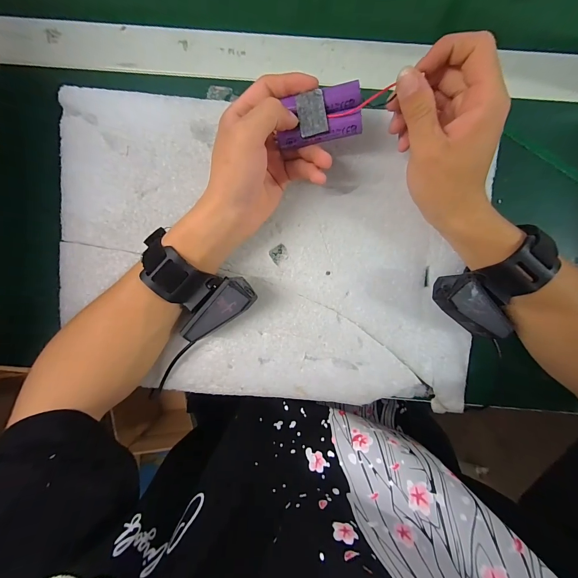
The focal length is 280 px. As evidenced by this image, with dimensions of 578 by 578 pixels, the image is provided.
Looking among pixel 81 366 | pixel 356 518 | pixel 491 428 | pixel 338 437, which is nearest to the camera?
pixel 356 518

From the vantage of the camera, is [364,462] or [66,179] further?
[66,179]

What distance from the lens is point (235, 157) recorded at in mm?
193

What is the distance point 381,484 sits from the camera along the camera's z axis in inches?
8.80

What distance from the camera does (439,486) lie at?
204 millimetres

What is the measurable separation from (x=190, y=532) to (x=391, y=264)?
0.26 m

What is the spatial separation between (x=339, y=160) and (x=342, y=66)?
9.1 cm

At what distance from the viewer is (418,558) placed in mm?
179

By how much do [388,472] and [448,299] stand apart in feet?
0.48

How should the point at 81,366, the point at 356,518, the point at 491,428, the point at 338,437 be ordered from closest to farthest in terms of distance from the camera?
the point at 356,518, the point at 81,366, the point at 338,437, the point at 491,428

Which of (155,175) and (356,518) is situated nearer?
(356,518)

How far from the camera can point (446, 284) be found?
0.781ft

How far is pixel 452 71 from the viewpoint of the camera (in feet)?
0.63

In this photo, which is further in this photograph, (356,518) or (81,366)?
(81,366)

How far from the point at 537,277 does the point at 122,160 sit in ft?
1.21

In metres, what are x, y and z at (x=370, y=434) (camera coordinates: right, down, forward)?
(0.073, 0.130, 0.251)

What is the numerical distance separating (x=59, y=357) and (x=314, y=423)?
23.1cm

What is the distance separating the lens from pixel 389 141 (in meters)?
0.26

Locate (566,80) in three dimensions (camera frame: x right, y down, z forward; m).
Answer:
(0.263, -0.197, 0.266)

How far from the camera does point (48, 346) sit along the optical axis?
9.04 inches

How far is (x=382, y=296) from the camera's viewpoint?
27.4 centimetres

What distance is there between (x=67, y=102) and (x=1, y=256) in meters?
0.17

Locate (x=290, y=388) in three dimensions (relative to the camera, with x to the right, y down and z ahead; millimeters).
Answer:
(2, 100, 283)
